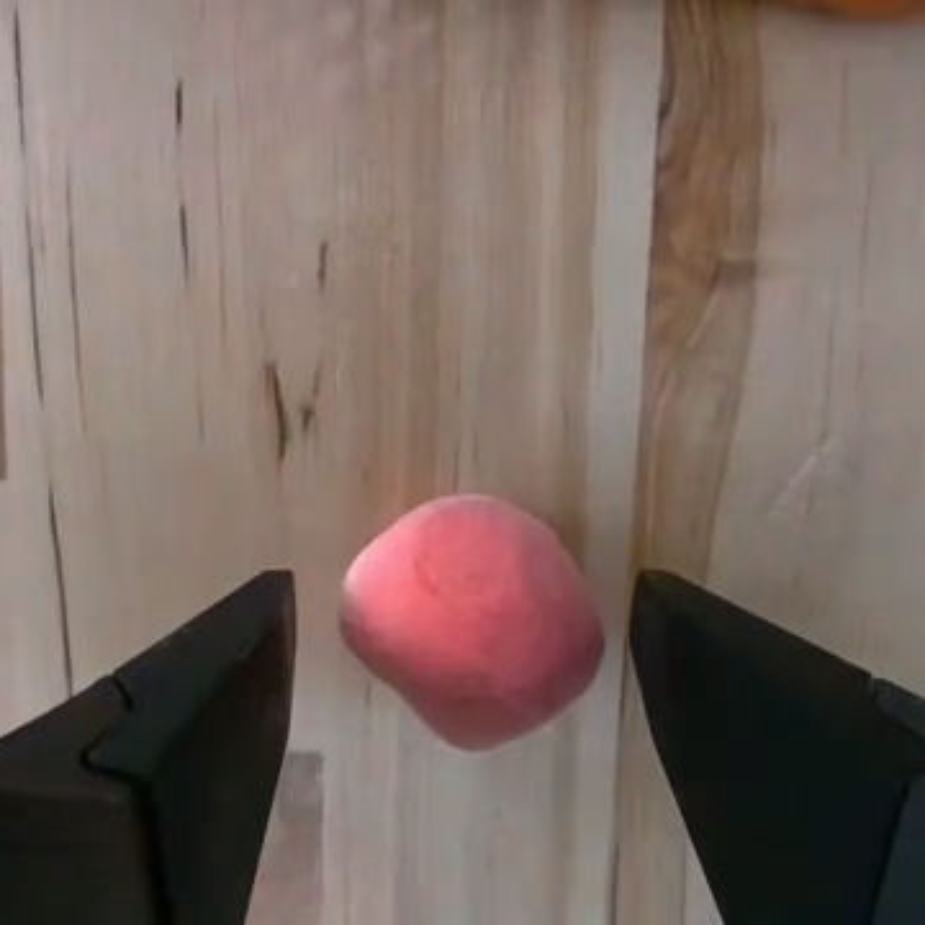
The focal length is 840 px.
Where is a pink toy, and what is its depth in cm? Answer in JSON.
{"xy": [471, 620], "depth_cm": 10.2}
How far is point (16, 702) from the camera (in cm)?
12.0
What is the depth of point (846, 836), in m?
0.064
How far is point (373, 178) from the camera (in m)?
0.114
